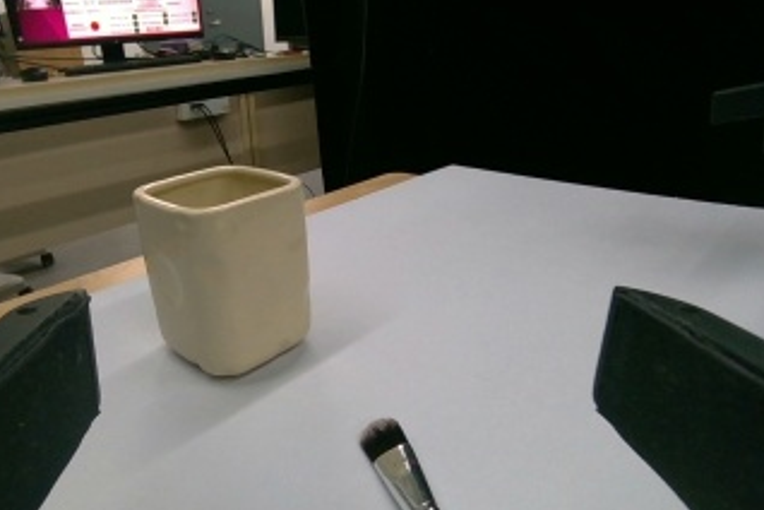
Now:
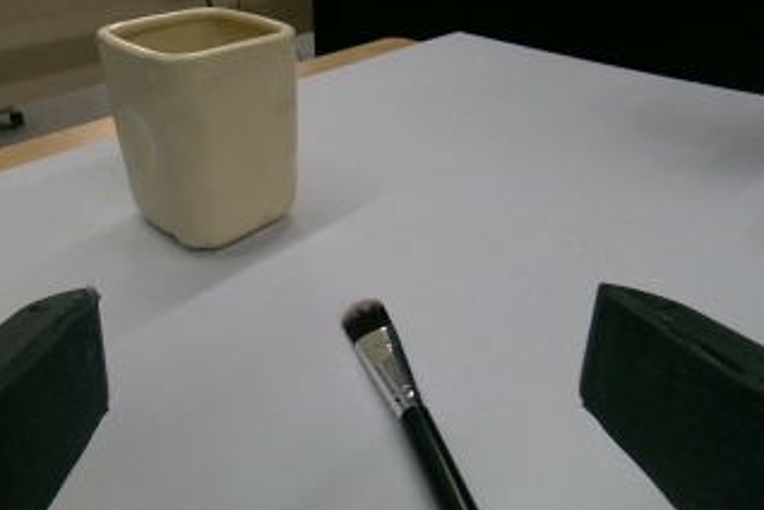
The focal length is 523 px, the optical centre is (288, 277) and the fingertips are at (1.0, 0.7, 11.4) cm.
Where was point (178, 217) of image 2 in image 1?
[203, 348]
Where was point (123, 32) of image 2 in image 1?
[155, 190]
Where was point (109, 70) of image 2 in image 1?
[142, 222]
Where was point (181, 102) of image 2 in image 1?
[205, 247]
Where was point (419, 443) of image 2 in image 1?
out of view
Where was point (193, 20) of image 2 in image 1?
[214, 176]
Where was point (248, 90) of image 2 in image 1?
[264, 233]
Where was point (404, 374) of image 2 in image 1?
[423, 491]
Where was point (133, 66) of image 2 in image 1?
[163, 219]
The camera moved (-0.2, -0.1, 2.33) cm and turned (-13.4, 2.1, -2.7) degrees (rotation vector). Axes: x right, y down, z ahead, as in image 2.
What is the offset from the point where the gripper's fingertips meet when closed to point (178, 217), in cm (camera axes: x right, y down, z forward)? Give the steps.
Match in image 1: (203, 348)
Lens distortion: small
Without the rotation = (203, 348) rotated by (13.4, -2.1, 2.7) degrees = (183, 221)
Shift in x = 183 - 178 = 5 px, too small to triangulate
Depth ≈ 28.2 cm
Right of the camera = (x - centre x) * depth / focal length = (178 - 288) * 28.2 / 523 = -5.9 cm
Down from the camera = (y - centre y) * depth / focal length = (217 - 277) * 28.2 / 523 = -3.2 cm
Offset = (right, down, depth) - fingertips = (-5.9, -3.2, 28.2) - (1.0, 0.7, 11.4) = (-6.9, -3.9, 16.8) cm
Between the fingers? no
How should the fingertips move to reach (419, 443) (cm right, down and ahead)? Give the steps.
Match in image 1: out of view, so can't triangulate
Depth ≈ 19.2 cm
Right of the camera = (x - centre x) * depth / focal length = (419 - 288) * 19.2 / 523 = 4.8 cm
Down from the camera = (y - centre y) * depth / focal length = (443 - 277) * 19.2 / 523 = 6.1 cm
Offset = (right, down, depth) - fingertips = (4.8, 6.1, 19.2) - (1.0, 0.7, 11.4) = (3.8, 5.4, 7.8) cm
Between the fingers? no
